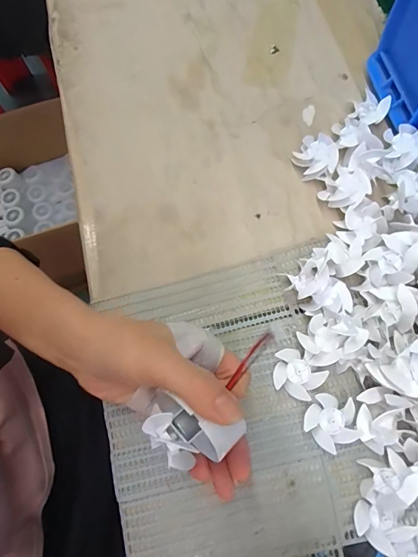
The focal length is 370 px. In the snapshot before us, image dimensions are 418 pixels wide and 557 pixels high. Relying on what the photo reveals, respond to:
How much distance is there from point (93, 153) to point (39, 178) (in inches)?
31.35

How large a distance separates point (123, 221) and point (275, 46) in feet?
0.808

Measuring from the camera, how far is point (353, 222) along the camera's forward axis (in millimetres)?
311

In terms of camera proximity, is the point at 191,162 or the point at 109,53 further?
the point at 109,53

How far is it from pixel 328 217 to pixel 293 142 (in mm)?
83

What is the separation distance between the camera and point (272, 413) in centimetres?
28.5

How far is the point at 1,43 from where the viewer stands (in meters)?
0.787

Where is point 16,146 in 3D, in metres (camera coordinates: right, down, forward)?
(-0.512, -0.351, 0.985)

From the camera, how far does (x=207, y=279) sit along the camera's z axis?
32.0 cm

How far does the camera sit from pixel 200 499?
0.271 m

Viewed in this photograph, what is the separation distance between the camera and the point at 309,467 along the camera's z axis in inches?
10.83

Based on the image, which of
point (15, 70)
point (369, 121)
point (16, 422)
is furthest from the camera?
point (15, 70)

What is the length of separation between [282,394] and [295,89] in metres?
0.292

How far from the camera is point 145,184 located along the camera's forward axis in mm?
344

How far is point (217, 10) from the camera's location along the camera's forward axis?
404mm

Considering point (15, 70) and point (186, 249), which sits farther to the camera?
point (15, 70)

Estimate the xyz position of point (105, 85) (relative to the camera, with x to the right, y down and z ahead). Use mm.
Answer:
(-107, -198, 381)

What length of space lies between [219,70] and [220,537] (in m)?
0.417

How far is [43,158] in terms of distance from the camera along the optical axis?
105.3cm

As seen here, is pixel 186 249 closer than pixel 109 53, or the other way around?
pixel 186 249

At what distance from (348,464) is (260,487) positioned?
6.7 centimetres

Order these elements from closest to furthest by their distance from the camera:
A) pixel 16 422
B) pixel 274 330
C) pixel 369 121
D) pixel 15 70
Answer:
pixel 274 330 → pixel 369 121 → pixel 16 422 → pixel 15 70

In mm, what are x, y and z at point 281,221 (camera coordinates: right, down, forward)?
(65, -51, 333)
